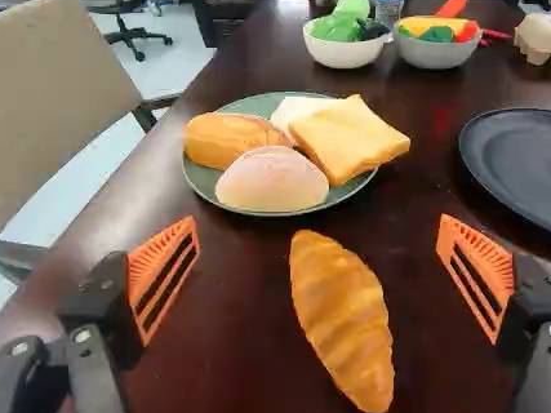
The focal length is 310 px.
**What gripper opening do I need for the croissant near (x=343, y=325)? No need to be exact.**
0.06 metres

